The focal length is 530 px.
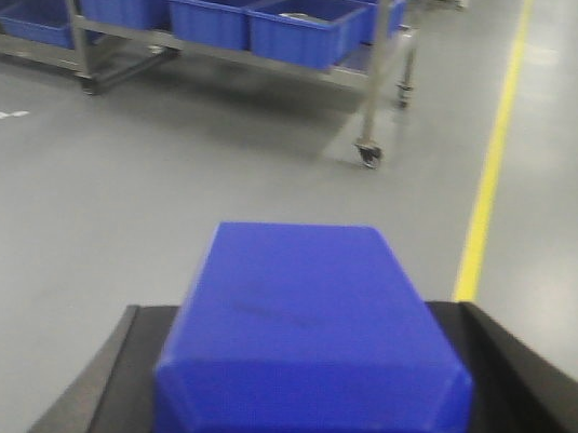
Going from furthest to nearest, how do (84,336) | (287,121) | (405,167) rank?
(287,121) → (405,167) → (84,336)

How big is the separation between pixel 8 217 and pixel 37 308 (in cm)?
47.5

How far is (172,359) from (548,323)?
164.3 cm

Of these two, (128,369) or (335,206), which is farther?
(335,206)

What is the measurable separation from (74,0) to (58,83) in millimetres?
524

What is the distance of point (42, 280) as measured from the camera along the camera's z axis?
158.6 cm

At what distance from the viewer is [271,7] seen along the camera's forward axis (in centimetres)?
228.2

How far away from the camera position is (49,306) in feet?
4.935

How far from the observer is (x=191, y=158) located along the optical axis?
2200 mm

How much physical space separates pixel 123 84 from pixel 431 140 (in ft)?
5.142

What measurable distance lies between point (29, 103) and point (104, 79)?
0.359 metres

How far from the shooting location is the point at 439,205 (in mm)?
1986

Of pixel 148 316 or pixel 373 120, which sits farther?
pixel 373 120

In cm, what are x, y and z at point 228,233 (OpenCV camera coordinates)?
(-1.3, 0.4, 11.5)

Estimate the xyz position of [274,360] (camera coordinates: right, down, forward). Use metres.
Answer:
(-0.002, 0.020, 0.077)

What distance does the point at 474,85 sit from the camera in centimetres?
295.5

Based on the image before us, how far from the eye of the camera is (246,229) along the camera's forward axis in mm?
118

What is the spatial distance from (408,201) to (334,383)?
197.3cm

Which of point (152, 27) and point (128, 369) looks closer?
point (128, 369)

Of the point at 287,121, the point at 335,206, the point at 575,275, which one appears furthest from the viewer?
the point at 287,121

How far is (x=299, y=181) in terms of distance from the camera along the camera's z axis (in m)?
2.085

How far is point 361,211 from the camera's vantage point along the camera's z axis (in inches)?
76.27

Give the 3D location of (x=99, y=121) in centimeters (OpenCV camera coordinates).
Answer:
(-84.5, -42.7, 240.9)
